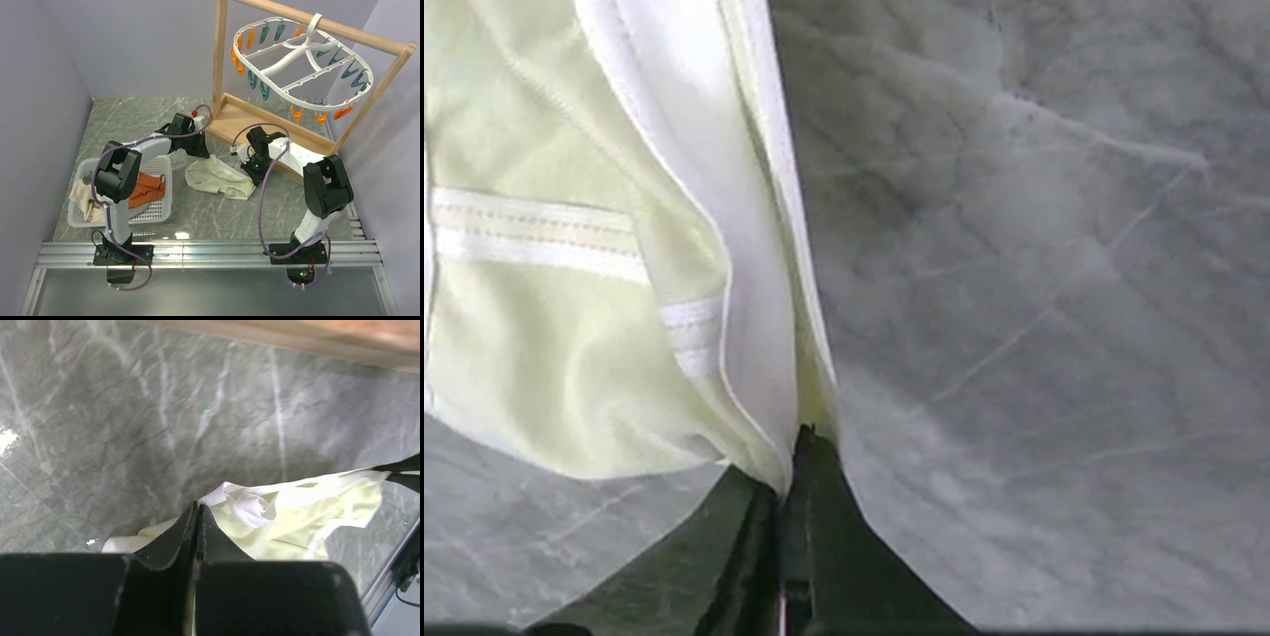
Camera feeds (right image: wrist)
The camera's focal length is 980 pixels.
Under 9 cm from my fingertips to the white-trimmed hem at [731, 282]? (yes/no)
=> Yes
